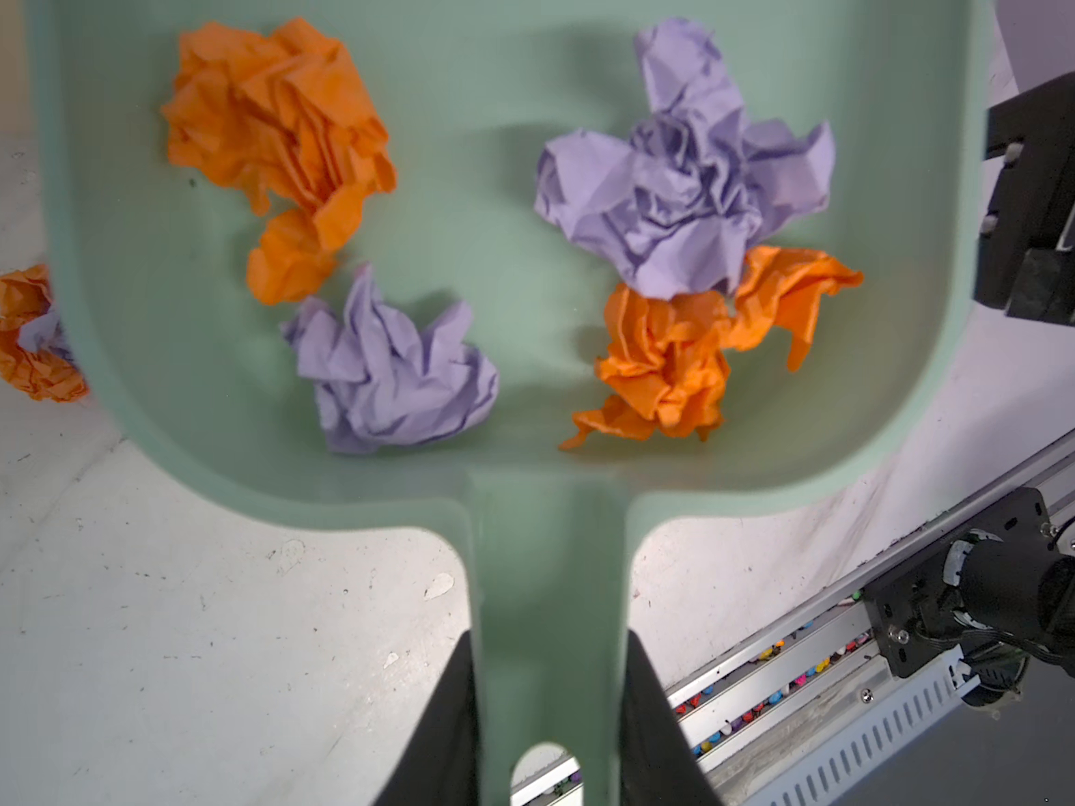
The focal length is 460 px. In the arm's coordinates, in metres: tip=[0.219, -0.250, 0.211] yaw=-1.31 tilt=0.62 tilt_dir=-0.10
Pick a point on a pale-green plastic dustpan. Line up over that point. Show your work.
Pale-green plastic dustpan: at (487, 71)
Spot straight below the gripper: (547, 663)
Gap right in the picture ≈ -0.014 m
Gap up in the picture ≈ 0.114 m
Picture right, in the arm's axes = (cos(yaw), sin(yaw)) = (cos(-1.31), sin(-1.31)) = (0.258, -0.966)
Picture up, in the arm's axes = (-sin(yaw), cos(yaw)) = (0.966, 0.258)
Move = gap right × picture right + gap up × picture up = -0.014 × (0.258, -0.966) + 0.114 × (0.966, 0.258) = (0.107, 0.043) m
Goal = tip + move = (0.219, -0.250) + (0.107, 0.043) = (0.326, -0.207) m
Distance to move = √(0.107² + 0.043²) = 0.115 m
Already lined up (within 0.02 m)? 0.115 ≥ 0.02, so no
